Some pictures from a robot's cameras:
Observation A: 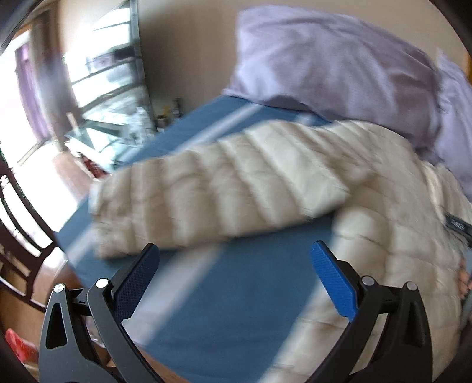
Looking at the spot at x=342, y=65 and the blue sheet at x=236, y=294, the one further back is the spot at x=342, y=65.
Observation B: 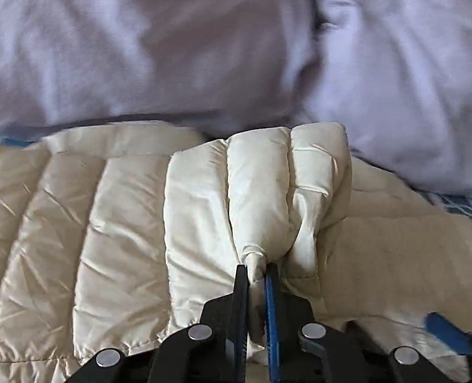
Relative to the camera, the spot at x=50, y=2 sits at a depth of twenty-one centimetres.
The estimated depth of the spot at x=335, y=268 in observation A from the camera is seven centimetres.
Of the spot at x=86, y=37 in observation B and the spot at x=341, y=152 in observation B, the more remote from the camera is the spot at x=86, y=37 in observation B.
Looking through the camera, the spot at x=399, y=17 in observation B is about twenty-eight centimetres away.
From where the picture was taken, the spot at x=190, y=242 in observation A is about sixteen centimetres away.
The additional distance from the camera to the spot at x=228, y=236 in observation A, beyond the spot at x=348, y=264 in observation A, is nine centimetres.
